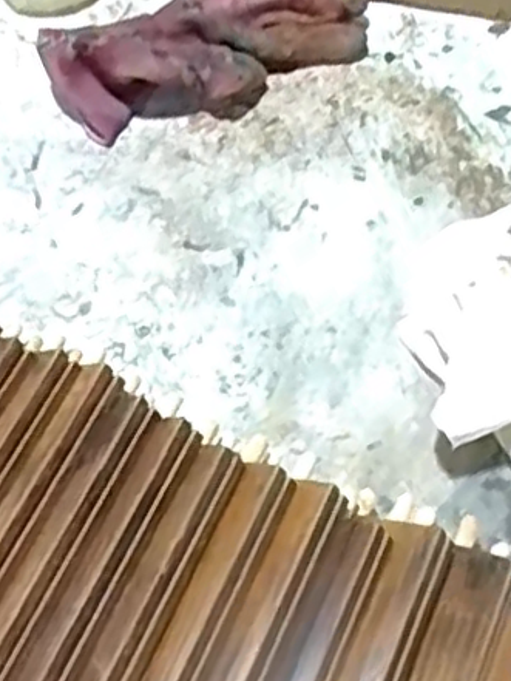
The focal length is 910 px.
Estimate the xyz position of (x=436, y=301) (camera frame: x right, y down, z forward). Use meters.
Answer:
(0.090, -0.019, 0.465)

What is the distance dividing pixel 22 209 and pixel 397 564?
0.28m

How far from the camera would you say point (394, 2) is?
591 millimetres

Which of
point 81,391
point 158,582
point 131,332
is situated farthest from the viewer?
point 131,332

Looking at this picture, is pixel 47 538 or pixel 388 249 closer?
pixel 47 538

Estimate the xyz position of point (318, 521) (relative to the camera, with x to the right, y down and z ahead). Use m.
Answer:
(0.026, 0.076, 0.381)

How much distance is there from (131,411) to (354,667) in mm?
142

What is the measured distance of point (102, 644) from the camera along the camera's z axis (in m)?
0.35

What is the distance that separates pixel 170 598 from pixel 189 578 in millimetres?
12

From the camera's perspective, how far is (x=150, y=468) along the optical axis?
383 mm

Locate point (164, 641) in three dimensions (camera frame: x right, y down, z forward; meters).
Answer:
(-0.036, 0.120, 0.351)

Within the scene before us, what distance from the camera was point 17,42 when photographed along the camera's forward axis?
0.57 meters

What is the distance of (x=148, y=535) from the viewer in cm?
36.9

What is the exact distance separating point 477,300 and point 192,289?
0.482 feet

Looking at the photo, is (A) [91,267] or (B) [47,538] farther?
(A) [91,267]

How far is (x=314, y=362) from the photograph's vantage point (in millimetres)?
474

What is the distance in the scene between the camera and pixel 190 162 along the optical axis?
0.53m

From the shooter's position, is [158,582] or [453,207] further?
[453,207]

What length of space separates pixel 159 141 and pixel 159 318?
0.12 m

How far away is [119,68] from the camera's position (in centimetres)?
51.3

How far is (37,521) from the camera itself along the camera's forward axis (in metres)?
0.37

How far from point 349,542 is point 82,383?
13.5 cm

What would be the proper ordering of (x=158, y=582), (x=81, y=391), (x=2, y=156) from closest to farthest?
(x=158, y=582)
(x=81, y=391)
(x=2, y=156)
